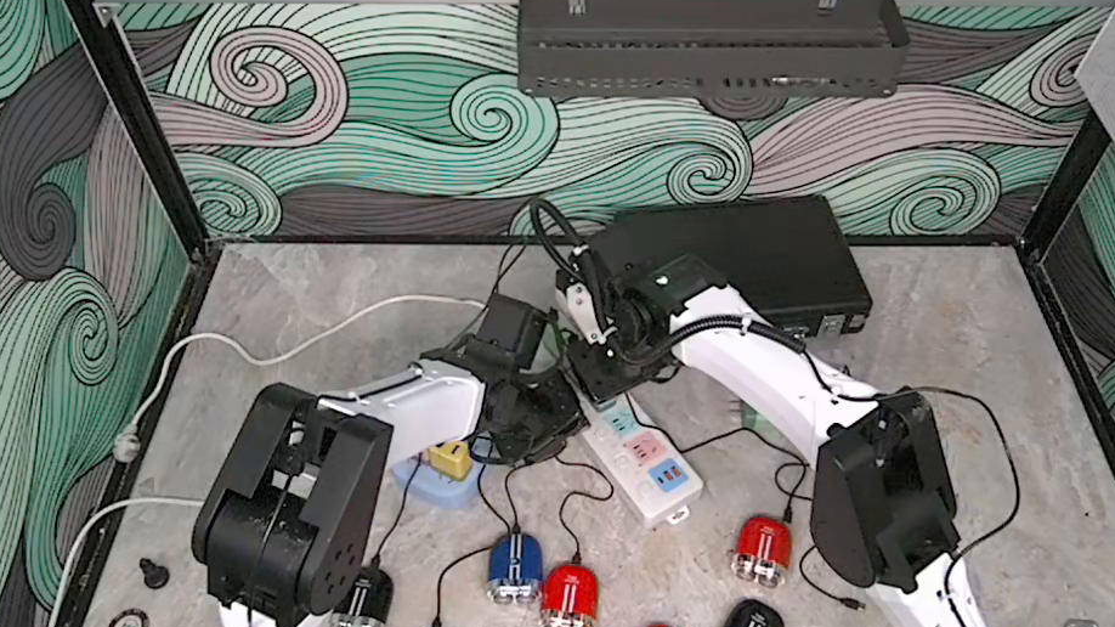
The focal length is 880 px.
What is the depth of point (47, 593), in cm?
93.7
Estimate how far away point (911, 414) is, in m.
0.622
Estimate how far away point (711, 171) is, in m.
1.207
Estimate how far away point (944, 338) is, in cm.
113.3
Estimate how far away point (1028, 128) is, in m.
1.147
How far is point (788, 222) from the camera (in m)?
1.211
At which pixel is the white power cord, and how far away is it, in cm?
(124, 446), 106.0 cm
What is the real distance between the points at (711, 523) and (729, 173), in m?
0.493
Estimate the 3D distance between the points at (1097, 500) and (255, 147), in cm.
110.7
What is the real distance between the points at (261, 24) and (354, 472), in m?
0.690
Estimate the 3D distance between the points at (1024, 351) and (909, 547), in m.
0.596
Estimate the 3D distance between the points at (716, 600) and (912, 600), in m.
0.302
